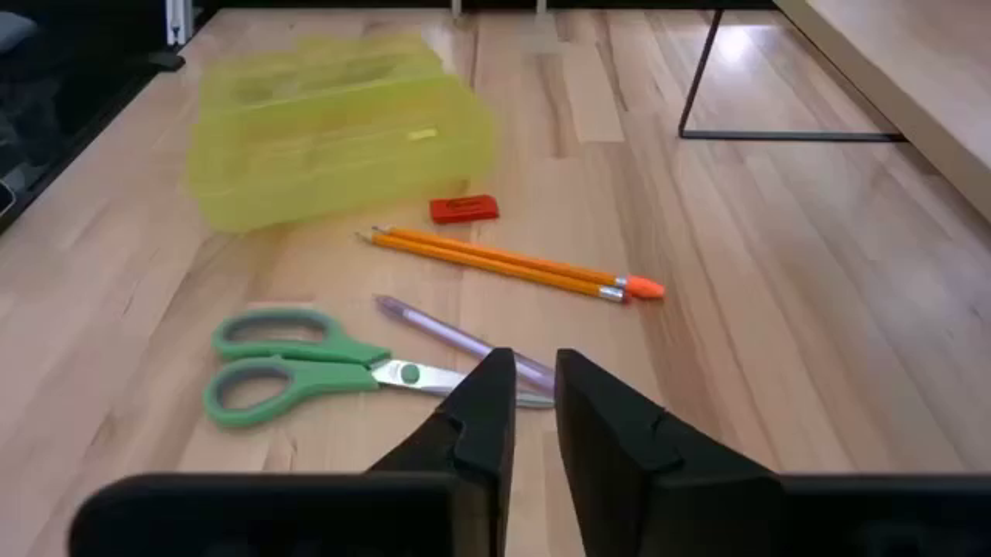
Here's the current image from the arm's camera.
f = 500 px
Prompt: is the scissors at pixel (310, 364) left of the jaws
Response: yes

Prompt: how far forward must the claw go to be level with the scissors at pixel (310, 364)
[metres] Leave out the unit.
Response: 0.140

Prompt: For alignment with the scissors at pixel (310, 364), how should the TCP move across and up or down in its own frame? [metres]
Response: left by 0.108; down by 0.081

